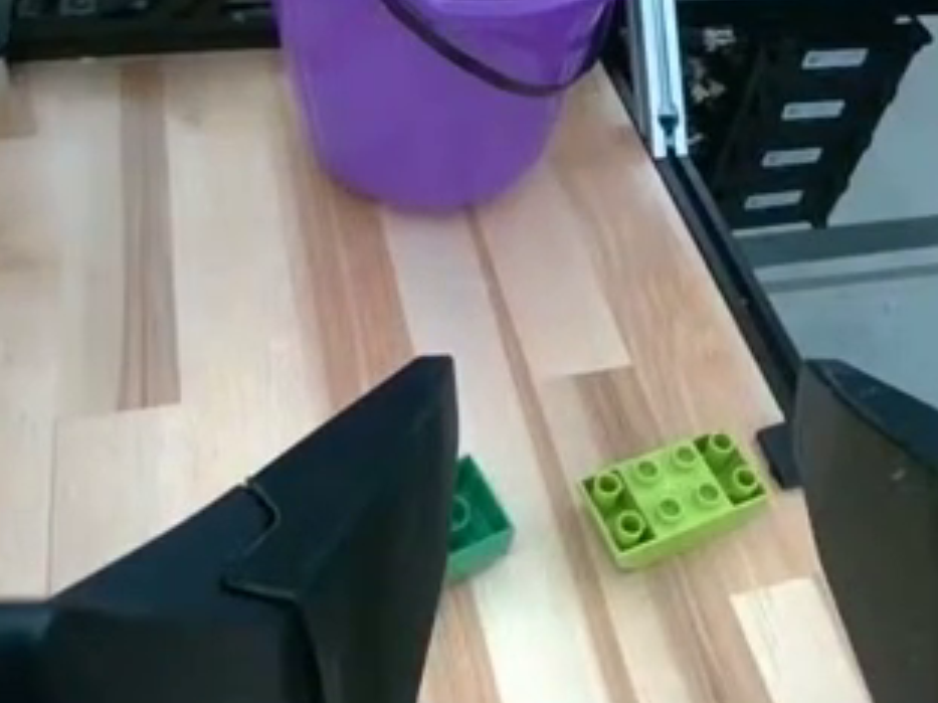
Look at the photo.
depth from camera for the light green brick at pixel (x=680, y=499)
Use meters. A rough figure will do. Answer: Maybe 0.35 m.
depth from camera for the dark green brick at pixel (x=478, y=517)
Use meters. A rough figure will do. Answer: Maybe 0.34 m.
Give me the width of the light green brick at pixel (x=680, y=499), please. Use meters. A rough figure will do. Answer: Around 0.03 m across.
